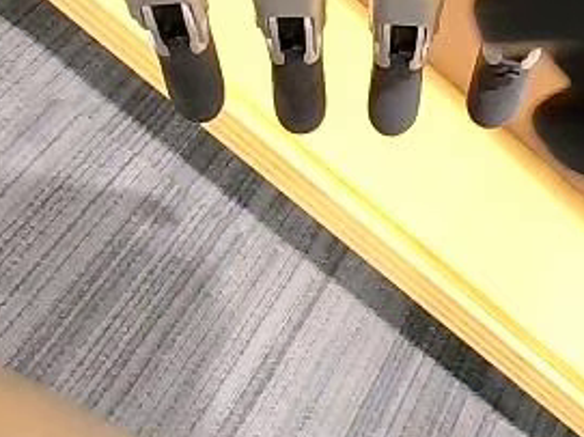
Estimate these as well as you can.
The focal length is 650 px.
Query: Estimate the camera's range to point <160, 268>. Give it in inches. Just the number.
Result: 23
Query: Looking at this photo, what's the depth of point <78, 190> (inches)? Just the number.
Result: 23
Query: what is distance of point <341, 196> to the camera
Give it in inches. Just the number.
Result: 18
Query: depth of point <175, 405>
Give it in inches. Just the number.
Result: 22
